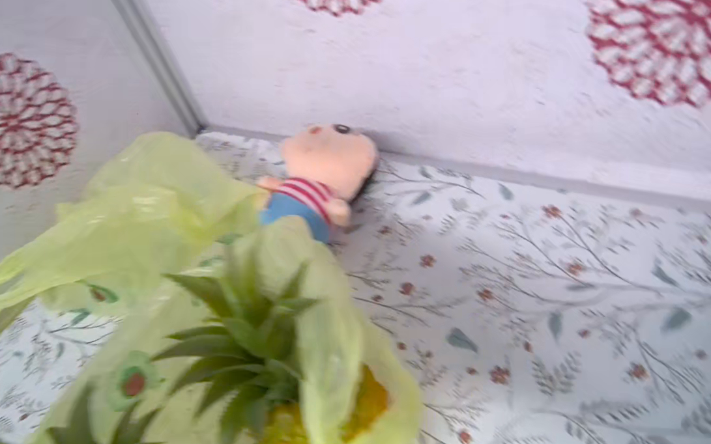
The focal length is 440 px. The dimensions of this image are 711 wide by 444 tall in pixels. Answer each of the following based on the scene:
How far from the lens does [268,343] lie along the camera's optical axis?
0.24m

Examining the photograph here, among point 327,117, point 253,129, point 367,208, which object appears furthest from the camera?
point 253,129

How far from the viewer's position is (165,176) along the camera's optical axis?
576 millimetres

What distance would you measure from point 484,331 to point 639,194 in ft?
0.75

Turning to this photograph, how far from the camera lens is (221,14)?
2.144ft

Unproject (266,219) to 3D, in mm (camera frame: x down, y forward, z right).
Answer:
(-2, 490, -100)

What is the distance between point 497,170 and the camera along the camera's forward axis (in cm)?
56.5

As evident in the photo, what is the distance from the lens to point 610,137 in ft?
1.61

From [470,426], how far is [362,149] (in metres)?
0.30

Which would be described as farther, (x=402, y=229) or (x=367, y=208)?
(x=367, y=208)

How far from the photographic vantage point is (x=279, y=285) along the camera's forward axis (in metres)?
0.25

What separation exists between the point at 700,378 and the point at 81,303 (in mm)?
640

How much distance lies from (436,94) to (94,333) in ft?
1.69

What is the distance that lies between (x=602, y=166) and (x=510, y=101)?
128mm

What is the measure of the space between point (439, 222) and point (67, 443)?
1.334 ft

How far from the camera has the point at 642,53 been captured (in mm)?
424

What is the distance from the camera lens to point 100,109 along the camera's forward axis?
0.72 meters

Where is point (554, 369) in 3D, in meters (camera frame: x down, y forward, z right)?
(0.120, 0.372, 0.172)

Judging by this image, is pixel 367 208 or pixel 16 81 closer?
pixel 367 208

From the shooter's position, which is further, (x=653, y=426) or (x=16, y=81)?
(x=16, y=81)

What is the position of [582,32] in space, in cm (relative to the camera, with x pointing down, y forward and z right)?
(-17.0, 43.9, 22.0)

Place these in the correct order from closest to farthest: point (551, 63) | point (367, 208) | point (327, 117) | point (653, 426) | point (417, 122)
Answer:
point (653, 426)
point (551, 63)
point (367, 208)
point (417, 122)
point (327, 117)

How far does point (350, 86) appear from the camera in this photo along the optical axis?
624 millimetres
